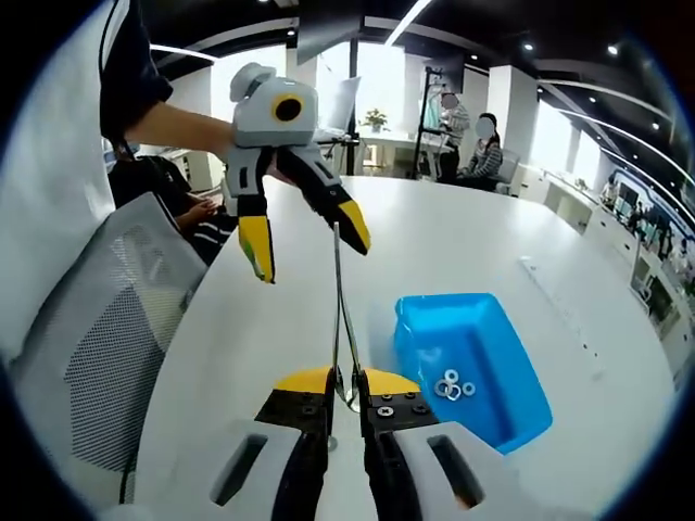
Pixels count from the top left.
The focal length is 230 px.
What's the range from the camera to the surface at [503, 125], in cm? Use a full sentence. Relative to the camera, the surface at [503, 125] sits at a depth of 263.9 centimetres.
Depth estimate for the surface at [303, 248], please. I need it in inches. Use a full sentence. The camera sees the surface at [303, 248] at a depth of 14.6 inches.
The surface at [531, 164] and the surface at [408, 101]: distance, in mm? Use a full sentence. distance from the surface at [531, 164] to the surface at [408, 101] is roughly 2561 millimetres
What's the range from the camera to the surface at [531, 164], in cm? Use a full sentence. Looking through the camera, the surface at [531, 164] is about 293.9 centimetres away.
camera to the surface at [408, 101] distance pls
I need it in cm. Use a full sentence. Along the camera's viewing axis, the surface at [408, 101] is 317.8 centimetres out.
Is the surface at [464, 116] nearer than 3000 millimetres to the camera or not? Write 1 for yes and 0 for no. 1
